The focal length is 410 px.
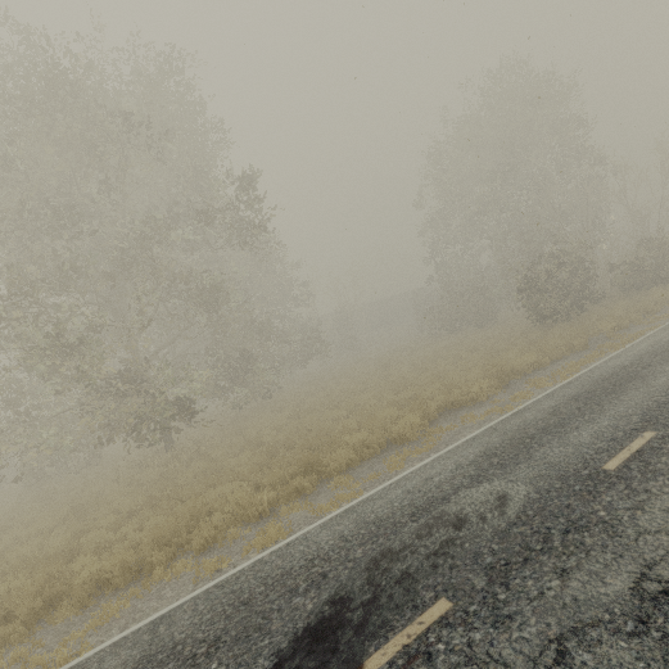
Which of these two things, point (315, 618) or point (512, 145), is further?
point (512, 145)

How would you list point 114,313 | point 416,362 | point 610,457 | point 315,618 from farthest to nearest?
point 416,362
point 114,313
point 610,457
point 315,618

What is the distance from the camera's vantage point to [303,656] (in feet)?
14.9

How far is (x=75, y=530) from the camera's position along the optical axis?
11.8 metres

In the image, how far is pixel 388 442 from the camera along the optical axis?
11829 millimetres

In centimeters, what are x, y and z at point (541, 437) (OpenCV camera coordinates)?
(421, 209, 826)

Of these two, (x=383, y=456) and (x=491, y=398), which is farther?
(x=491, y=398)

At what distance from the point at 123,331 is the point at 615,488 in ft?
66.1

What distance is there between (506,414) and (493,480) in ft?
13.1

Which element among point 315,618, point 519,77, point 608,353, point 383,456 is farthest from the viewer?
point 519,77

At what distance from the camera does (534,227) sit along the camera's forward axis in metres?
28.4

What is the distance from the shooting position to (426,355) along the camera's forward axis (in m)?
25.2

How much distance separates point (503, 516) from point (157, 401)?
41.8 feet

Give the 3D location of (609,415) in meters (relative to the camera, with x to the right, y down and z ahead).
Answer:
(5.59, 1.64, 8.22)

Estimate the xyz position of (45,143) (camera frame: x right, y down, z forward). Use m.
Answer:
(-9.85, -6.54, 14.21)

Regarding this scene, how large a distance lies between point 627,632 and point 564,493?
2.51m

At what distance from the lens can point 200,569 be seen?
25.7 feet

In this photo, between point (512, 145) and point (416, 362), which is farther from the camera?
point (512, 145)

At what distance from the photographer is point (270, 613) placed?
549 centimetres

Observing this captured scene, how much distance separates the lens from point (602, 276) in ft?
83.8

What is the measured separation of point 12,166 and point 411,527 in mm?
16865

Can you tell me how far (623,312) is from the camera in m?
18.7
